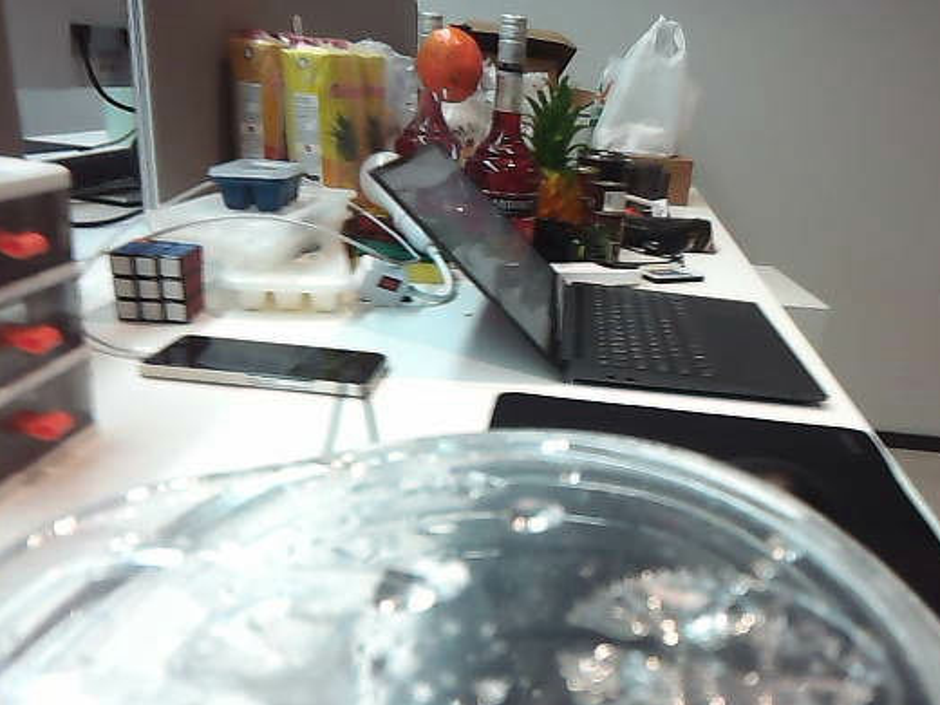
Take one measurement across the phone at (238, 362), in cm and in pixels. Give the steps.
Actual span ≈ 16.2 cm
Endpoints: (153, 354), (378, 376)
Span in the image = sqrt((378 - 153)^2 + (376 - 354)^2) = 226 px
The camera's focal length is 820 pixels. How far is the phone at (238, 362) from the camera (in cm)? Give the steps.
Depth = focal length * actual span / span in the image = 820 * 16.2 / 226 = 58.8 cm
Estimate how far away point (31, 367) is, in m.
0.430
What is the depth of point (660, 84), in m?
1.663
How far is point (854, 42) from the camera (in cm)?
190.1
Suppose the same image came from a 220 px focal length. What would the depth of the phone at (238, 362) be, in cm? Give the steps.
Depth = focal length * actual span / span in the image = 220 * 16.2 / 226 = 15.8 cm
